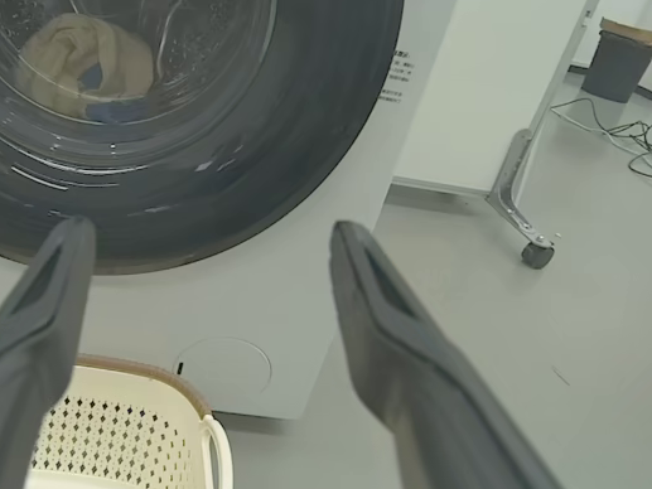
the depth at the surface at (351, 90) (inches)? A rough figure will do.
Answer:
19 in
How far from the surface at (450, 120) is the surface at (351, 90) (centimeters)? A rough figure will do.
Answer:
88 cm
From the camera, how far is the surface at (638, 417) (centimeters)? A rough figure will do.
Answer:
101 cm
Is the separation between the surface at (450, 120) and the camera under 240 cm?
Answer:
yes
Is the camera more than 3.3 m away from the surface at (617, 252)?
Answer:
no
